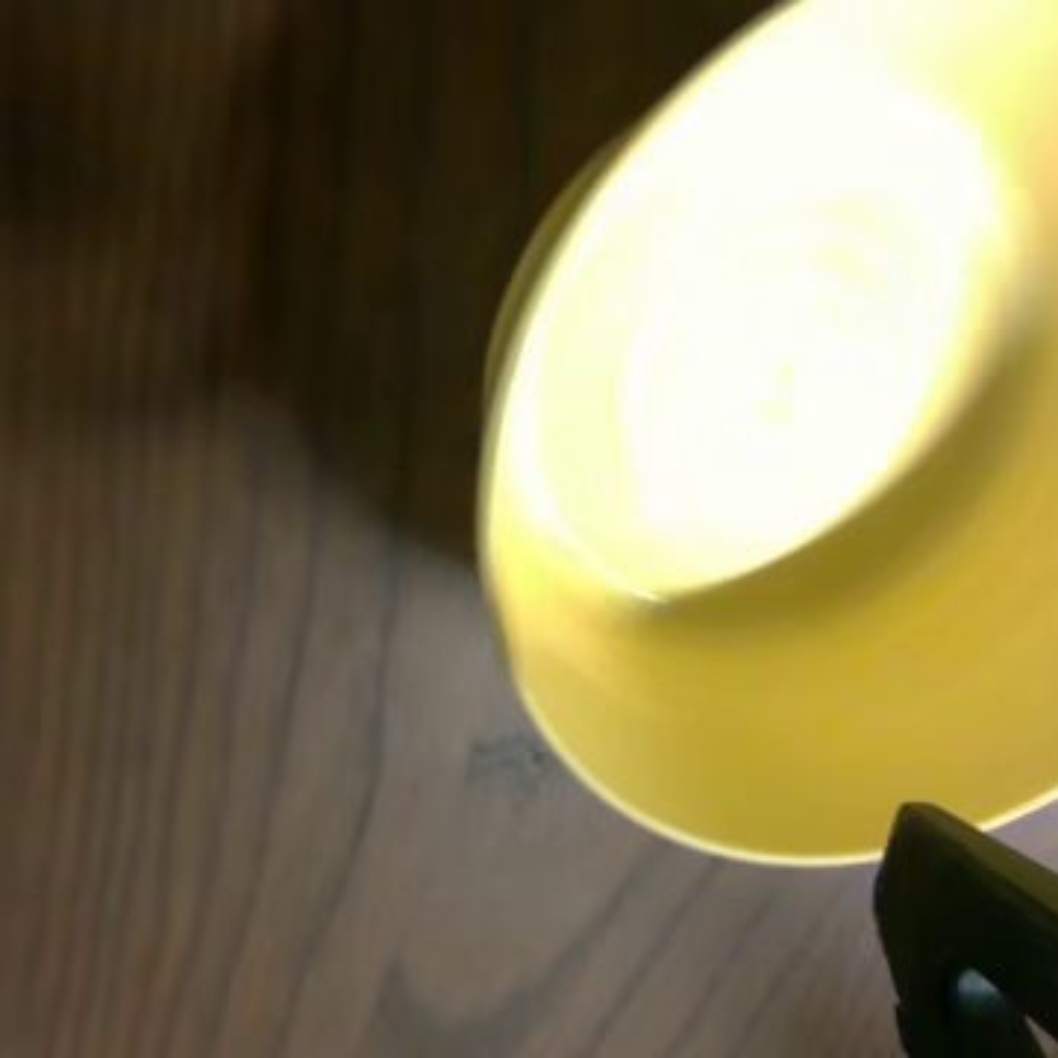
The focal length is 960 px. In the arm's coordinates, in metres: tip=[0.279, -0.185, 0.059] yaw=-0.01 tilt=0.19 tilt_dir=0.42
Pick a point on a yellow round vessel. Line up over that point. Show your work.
Yellow round vessel: pixel (924, 407)
Going straight down, the gripper lands at: (337, 592)
Gap right in the picture ≈ 0.100 m
Gap up in the picture ≈ 0.030 m
Picture right, in the arm's axes = (cos(yaw), sin(yaw)) = (cos(-0.01), sin(-0.01)) = (1.000, -0.010)
Picture up, in the arm's axes = (-sin(yaw), cos(yaw)) = (0.010, 1.000)
Move = gap right × picture right + gap up × picture up = 0.100 × (1.000, -0.010) + 0.030 × (0.010, 1.000) = (0.100, 0.029) m
New position = tip + move = (0.279, -0.185) + (0.100, 0.029) = (0.379, -0.156) m
Length of the move = √(0.100² + 0.029²) = 0.104 m
Lined up before moving (within 0.02 m)? 0.104 ≥ 0.02, so no
